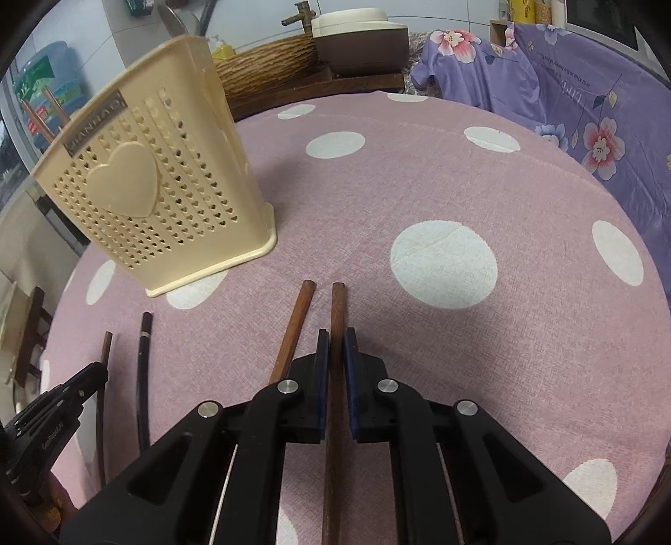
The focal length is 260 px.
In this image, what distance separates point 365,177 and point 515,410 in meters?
0.208

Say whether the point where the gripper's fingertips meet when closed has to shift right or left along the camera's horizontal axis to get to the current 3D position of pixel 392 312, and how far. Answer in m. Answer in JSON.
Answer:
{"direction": "right", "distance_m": 0.030}

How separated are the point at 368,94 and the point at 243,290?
1.349 ft

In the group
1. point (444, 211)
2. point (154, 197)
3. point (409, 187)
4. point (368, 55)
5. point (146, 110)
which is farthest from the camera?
point (368, 55)

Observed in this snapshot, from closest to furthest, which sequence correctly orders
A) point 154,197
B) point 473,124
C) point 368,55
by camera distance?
point 154,197 < point 473,124 < point 368,55

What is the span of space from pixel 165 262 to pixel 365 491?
197 millimetres

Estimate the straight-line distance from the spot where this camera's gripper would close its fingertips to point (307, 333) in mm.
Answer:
21

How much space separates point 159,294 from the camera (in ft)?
0.603

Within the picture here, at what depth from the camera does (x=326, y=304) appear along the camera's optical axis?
15.0cm

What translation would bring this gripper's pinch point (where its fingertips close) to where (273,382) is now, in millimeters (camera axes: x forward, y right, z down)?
(-7, -33, 21)

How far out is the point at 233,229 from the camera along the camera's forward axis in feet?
0.535

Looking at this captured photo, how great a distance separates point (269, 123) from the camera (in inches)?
14.81

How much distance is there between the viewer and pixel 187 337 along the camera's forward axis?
6.09 inches

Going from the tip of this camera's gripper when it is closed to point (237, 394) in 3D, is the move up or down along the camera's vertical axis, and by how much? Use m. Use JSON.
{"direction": "down", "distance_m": 0.033}

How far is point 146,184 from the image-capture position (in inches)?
4.49

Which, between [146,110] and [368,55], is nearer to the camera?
[146,110]

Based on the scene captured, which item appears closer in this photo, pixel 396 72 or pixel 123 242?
pixel 123 242

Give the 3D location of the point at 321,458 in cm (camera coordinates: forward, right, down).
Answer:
(9.9, -0.7, 8.9)

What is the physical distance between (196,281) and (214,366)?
77mm

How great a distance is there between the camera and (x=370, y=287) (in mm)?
151

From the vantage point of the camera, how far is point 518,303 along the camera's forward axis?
0.402 feet

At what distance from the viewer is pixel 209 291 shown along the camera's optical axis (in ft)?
0.575

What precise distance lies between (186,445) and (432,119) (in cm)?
37.2

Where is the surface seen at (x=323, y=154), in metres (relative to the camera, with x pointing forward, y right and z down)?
(0.261, -0.014, -0.128)

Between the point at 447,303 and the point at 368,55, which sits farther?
the point at 368,55

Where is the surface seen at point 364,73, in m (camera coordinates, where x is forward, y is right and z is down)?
(0.490, 0.071, -0.481)
